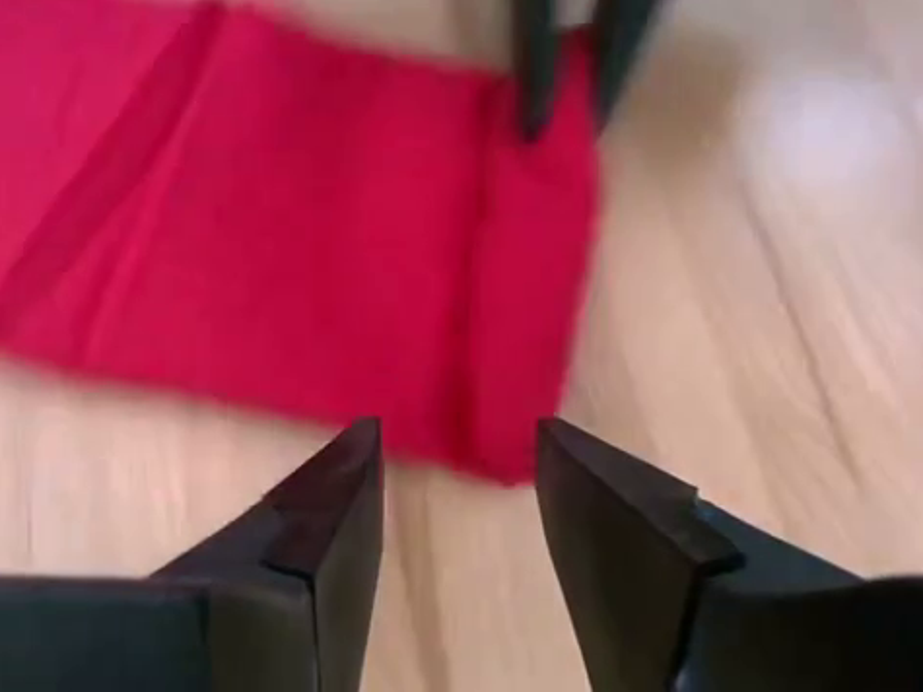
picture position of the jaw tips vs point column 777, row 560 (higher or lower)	higher
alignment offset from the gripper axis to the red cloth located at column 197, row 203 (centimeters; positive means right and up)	(-7, 3)
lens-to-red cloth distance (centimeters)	18
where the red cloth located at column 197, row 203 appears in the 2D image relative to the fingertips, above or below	above
